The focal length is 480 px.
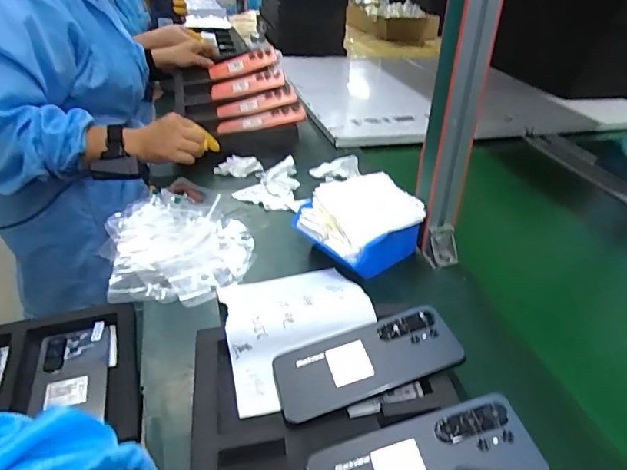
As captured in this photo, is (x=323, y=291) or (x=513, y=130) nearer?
(x=323, y=291)

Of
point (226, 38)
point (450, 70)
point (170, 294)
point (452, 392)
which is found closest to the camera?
point (452, 392)

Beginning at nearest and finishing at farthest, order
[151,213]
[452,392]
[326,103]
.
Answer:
[452,392]
[151,213]
[326,103]

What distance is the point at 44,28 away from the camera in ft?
2.546

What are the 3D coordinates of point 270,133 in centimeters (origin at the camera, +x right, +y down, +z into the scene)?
(-7.9, -19.4, 91.2)

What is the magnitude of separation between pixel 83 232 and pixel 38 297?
190mm

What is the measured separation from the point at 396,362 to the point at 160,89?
1.094 meters

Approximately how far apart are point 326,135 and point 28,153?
0.492 m

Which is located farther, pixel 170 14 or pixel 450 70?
pixel 170 14

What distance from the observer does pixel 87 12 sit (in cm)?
89.7

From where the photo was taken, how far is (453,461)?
353 millimetres

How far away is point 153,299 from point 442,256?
36.6cm

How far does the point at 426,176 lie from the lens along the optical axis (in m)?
0.596

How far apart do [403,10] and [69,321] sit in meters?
1.829

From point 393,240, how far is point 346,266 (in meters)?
0.065

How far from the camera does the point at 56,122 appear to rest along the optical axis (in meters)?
0.769

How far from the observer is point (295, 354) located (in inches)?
18.22

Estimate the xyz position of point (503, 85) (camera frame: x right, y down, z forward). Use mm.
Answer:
(547, -429, 1309)

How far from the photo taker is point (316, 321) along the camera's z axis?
481 millimetres

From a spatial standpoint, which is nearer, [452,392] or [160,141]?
[452,392]

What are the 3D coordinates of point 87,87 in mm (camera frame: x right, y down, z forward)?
(-389, -258, 865)

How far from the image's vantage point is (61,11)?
2.581ft

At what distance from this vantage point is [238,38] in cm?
184.4
